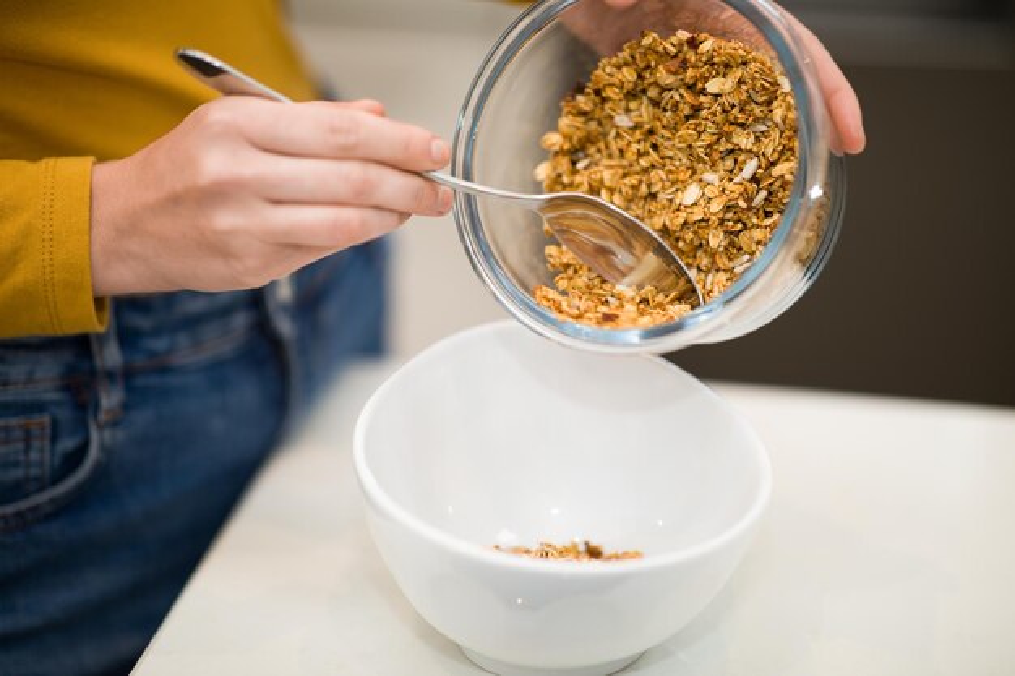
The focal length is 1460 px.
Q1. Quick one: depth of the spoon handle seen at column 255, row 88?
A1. 489mm.

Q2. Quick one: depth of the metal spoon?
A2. 522mm.

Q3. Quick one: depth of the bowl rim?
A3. 438mm.

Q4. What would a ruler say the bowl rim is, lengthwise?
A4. 126mm.

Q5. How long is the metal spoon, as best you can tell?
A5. 207mm.

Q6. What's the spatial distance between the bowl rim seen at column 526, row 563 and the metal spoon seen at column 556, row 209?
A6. 142mm.

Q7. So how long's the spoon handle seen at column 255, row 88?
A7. 129mm.

